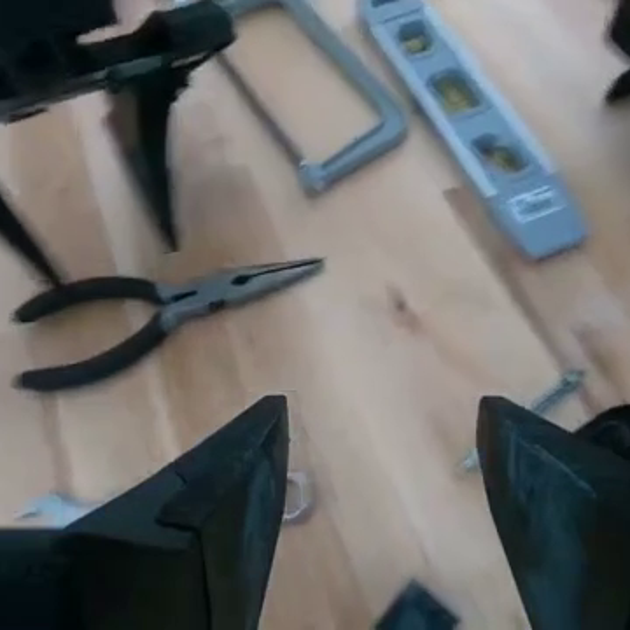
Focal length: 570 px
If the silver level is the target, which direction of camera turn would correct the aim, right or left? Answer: right
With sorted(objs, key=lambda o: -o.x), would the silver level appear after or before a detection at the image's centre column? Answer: before
